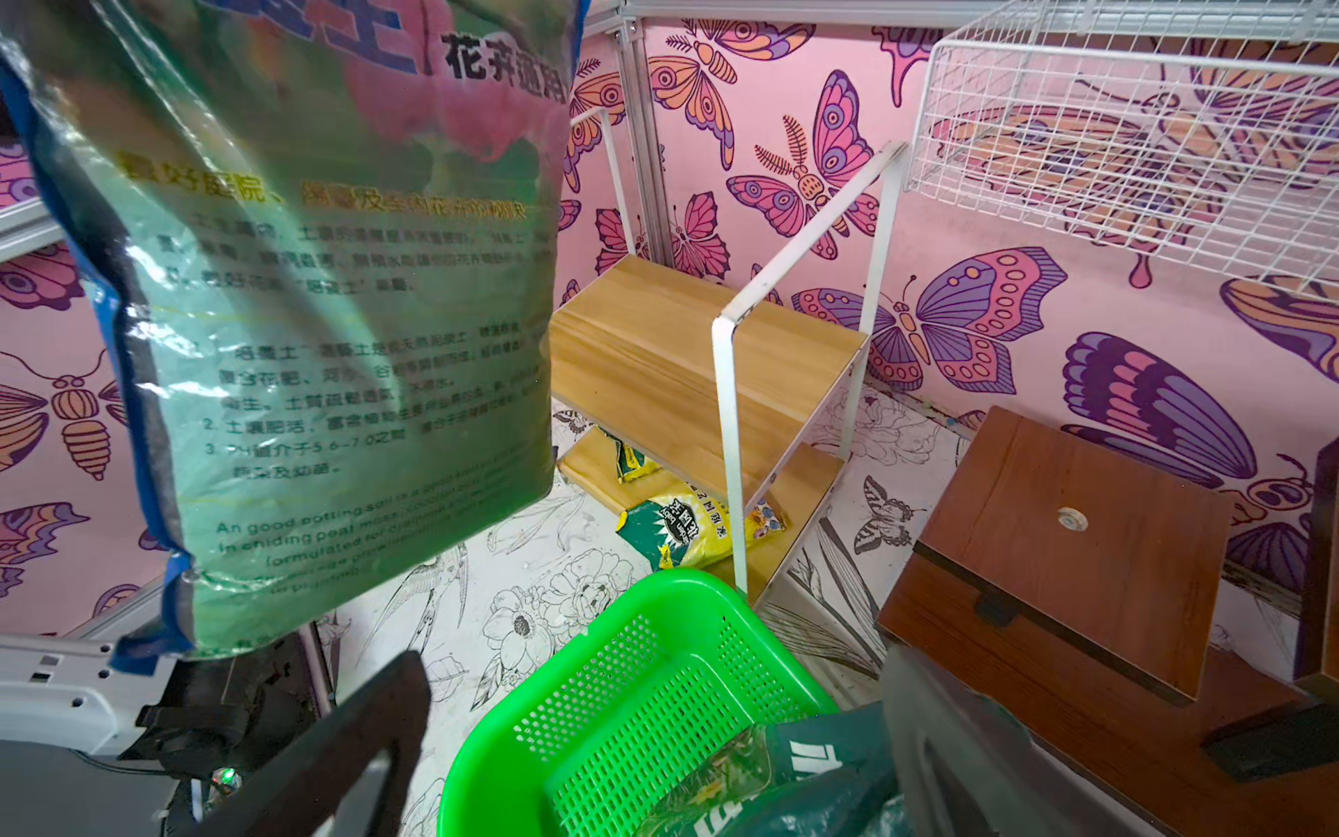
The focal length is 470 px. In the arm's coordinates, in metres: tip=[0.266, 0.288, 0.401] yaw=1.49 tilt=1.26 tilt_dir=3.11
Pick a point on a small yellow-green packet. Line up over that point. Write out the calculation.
Small yellow-green packet: at (689, 524)
Going straight down, the gripper lands: below the image
Offset right in the image ≈ -0.015 m
Offset up in the image ≈ 0.232 m
Image right, in the arm's axes = (cos(yaw), sin(yaw)) = (cos(1.49), sin(1.49)) = (0.081, 0.997)
Image up, in the arm's axes = (-sin(yaw), cos(yaw)) = (-0.997, 0.081)
Move = offset right × image right + offset up × image up = -0.015 × (0.081, 0.997) + 0.232 × (-0.997, 0.081) = (-0.233, 0.004) m
New position = tip + move = (0.266, 0.288) + (-0.233, 0.004) = (0.033, 0.292) m
Length of the move = √((-0.233)² + 0.004²) = 0.233 m
Already lined up (within 0.02 m)? 0.233 ≥ 0.02, so no
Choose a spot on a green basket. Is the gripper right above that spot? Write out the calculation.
Green basket: at (637, 688)
Going straight down, the gripper lands: below the image
Offset right in the image ≈ -0.075 m
Offset up in the image ≈ 0.112 m
Image right, in the arm's axes = (cos(yaw), sin(yaw)) = (cos(1.49), sin(1.49)) = (0.081, 0.997)
Image up, in the arm's axes = (-sin(yaw), cos(yaw)) = (-0.997, 0.081)
Move = offset right × image right + offset up × image up = -0.075 × (0.081, 0.997) + 0.112 × (-0.997, 0.081) = (-0.118, -0.066) m
New position = tip + move = (0.266, 0.288) + (-0.118, -0.066) = (0.148, 0.222) m
Length of the move = √((-0.118)² + (-0.066)²) = 0.135 m
Lined up (within 0.02 m)? 0.135 ≥ 0.02, so no
